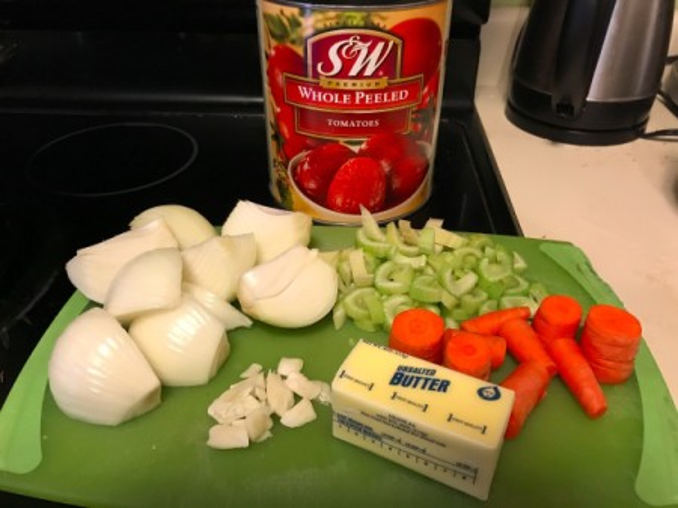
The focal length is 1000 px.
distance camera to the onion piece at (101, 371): 0.649 m
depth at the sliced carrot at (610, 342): 0.669 m
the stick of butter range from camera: 0.610 m
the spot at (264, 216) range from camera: 0.777 m
